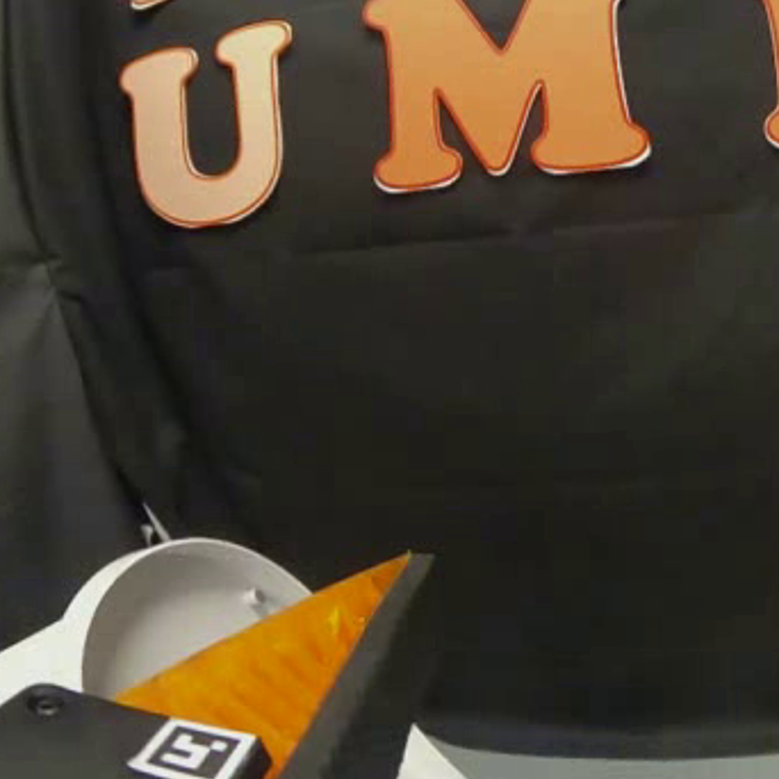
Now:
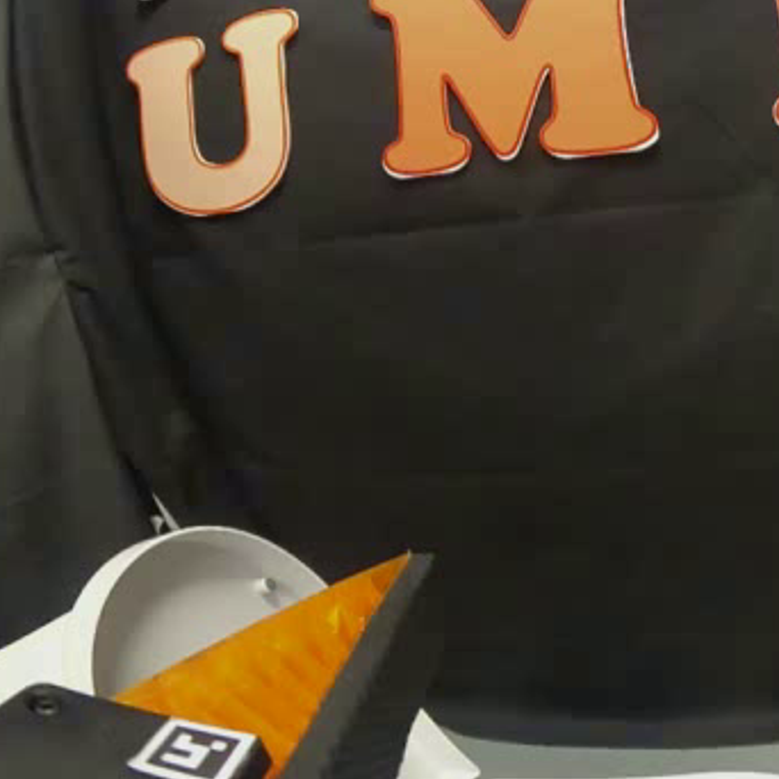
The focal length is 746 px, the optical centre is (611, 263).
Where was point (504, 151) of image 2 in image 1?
[495, 166]
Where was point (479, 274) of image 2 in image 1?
[470, 288]
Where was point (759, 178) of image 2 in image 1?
[750, 195]
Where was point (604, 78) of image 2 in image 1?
[596, 93]
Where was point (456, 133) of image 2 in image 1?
[448, 147]
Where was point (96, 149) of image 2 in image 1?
[89, 158]
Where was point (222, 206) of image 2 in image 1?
[214, 217]
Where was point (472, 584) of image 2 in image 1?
[466, 592]
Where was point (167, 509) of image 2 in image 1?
[158, 518]
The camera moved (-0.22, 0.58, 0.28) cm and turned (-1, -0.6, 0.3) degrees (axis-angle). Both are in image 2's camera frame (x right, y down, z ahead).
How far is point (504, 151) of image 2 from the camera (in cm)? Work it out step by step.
Match in image 1: (495, 166)
Lens distortion: too large to triangulate
Depth ~ 100.9 cm
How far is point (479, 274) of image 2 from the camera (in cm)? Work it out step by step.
Match in image 1: (470, 288)
Lens distortion: small
Without the rotation = (470, 288) rotated by (1, 0.6, -0.3) degrees = (478, 276)
Disparity in y = 276 - 274 = 2 px, too small to triangulate
Depth ~ 101.5 cm
